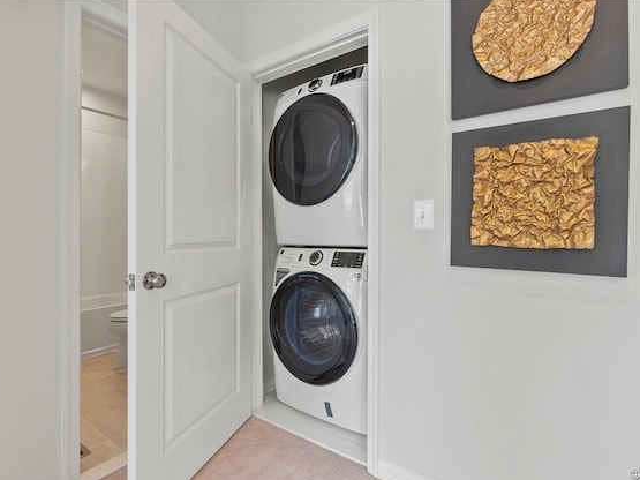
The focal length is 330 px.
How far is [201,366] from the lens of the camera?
1.43 meters

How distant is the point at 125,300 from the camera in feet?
10.9

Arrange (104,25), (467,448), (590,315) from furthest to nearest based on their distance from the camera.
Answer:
(104,25)
(467,448)
(590,315)

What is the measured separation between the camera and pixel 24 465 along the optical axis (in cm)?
120

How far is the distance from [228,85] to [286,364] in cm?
146

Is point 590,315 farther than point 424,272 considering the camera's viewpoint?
No

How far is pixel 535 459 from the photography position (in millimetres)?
1012

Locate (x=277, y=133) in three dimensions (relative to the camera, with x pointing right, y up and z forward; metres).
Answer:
(-0.24, 0.60, 1.85)

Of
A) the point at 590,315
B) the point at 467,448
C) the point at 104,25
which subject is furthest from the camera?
the point at 104,25

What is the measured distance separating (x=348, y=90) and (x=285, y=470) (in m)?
1.75

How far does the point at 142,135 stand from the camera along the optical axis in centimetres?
113

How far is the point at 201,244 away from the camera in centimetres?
143

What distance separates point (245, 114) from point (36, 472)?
171cm

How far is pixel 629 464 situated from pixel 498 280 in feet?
1.92

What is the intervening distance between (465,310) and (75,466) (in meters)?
1.63

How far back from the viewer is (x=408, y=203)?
4.16ft

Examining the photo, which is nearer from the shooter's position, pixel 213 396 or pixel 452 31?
pixel 452 31

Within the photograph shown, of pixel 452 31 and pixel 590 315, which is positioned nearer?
pixel 590 315

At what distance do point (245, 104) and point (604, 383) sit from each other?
1.85 m

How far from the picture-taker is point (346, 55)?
2.22 metres

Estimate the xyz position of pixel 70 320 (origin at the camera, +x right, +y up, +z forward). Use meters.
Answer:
(-0.98, -0.32, 1.33)

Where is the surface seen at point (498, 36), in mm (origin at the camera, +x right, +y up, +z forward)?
(587, 667, 1054)

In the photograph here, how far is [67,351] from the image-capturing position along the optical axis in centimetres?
132
